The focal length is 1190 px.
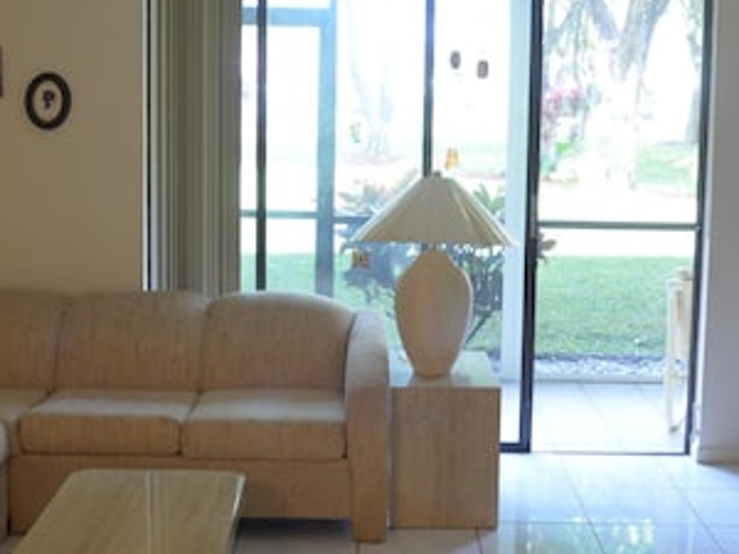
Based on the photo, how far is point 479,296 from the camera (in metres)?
5.89

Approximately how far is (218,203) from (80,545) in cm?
223

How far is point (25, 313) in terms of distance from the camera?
5.17m

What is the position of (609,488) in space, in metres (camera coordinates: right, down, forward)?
(1.06, 0.94, 5.34)

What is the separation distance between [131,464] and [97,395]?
425mm

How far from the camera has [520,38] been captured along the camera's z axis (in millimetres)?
5573

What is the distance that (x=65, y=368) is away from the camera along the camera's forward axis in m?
5.11

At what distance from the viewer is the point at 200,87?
5412mm

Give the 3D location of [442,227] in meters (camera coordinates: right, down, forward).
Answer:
(0.29, -0.20, 4.70)

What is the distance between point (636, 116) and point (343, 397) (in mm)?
2294

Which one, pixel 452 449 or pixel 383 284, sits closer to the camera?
pixel 452 449

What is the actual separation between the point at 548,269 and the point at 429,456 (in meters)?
2.01

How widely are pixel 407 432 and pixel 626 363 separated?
2.66 meters

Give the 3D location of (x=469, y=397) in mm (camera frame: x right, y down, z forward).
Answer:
(395, 476, 4749)

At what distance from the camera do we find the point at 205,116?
17.8 feet

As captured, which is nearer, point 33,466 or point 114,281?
point 33,466

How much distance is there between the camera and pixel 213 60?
17.7ft

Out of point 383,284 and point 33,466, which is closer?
point 33,466

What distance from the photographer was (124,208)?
5.45 metres

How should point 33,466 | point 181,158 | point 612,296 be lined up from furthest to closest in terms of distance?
point 612,296, point 181,158, point 33,466

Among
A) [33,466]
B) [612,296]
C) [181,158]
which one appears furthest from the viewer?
[612,296]

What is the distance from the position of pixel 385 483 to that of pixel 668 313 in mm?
2347

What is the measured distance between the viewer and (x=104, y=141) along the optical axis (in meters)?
5.41
